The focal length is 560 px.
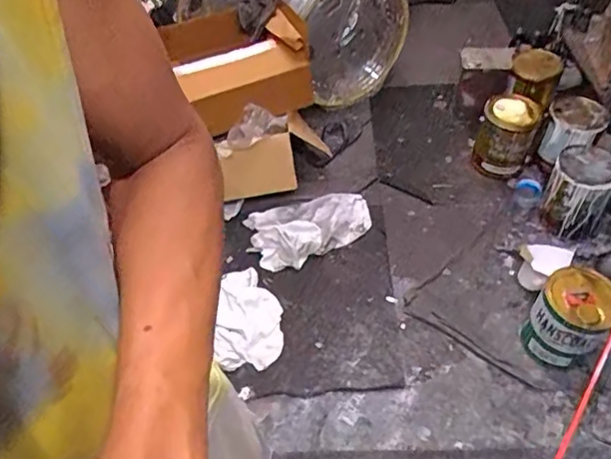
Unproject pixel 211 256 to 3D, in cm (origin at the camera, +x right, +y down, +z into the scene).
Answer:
(-5.9, 1.7, 35.2)

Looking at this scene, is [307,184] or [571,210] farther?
[307,184]

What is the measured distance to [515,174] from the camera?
169.8cm

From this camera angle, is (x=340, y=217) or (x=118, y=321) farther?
(x=340, y=217)

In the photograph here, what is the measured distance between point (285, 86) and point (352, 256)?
0.53 meters

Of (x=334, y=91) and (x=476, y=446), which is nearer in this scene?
(x=476, y=446)

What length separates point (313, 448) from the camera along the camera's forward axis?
1230mm

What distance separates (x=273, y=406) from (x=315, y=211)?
587 mm

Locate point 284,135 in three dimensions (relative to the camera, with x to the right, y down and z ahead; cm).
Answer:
(-6.2, -27.1, 161.7)

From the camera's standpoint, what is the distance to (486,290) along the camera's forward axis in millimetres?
1467

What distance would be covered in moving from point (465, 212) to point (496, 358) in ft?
1.57

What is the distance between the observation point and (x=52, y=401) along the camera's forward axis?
1.023ft

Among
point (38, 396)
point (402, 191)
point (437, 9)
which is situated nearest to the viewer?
point (38, 396)

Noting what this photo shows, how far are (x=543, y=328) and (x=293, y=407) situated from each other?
59.1 cm

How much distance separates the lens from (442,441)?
1.22 m

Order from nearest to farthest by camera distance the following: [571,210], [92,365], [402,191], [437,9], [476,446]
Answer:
[92,365] → [476,446] → [571,210] → [402,191] → [437,9]

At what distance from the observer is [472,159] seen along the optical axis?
5.756 ft

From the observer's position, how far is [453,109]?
189.6cm

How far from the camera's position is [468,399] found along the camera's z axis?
131.1 centimetres

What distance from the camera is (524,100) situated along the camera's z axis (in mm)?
1625

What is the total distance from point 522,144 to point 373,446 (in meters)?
0.98

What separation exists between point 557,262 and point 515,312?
0.16 m

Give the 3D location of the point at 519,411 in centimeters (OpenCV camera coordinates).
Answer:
(48.5, 41.2, 127.7)
